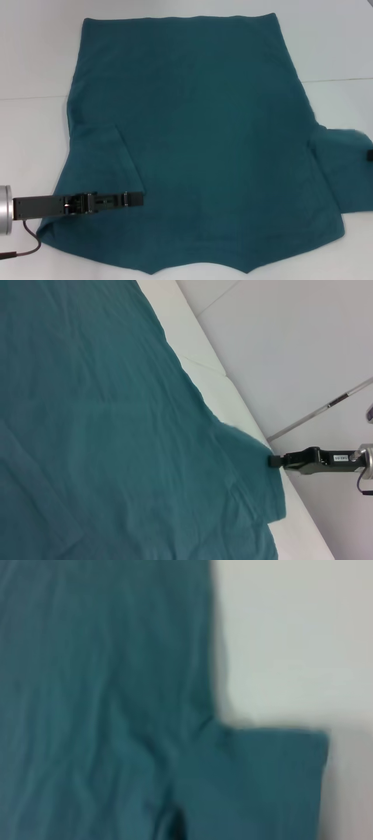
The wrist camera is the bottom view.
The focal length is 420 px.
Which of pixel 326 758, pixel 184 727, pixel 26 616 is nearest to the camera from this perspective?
pixel 326 758

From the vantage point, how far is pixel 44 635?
1.288ft

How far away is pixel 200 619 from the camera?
31.0 cm

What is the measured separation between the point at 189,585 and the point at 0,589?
0.237 m

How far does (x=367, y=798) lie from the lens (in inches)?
8.60

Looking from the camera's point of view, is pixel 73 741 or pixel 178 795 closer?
pixel 178 795

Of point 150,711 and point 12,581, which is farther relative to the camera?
point 12,581

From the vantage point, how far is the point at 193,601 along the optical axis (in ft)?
1.049

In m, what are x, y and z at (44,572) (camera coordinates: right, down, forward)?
(-0.142, -0.128, 0.430)

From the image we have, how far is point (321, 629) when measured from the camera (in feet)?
0.870

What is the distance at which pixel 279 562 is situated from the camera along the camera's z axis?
0.983 ft

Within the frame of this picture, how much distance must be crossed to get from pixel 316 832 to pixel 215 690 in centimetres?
11.2

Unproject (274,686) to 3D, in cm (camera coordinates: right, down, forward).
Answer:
(5.6, -0.9, 26.6)

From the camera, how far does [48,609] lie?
1.324 feet

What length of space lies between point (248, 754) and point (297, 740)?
0.100ft

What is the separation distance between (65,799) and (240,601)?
0.190 m

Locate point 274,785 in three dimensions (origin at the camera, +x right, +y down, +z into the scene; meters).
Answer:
(0.050, 0.049, 0.238)

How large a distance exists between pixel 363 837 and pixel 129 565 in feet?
0.930

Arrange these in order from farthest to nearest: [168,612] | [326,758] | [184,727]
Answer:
[168,612], [184,727], [326,758]

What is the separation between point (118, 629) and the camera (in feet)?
1.140

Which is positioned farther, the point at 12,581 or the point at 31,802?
the point at 12,581

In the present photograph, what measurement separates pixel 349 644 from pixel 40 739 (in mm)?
242

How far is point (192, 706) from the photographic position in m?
0.286
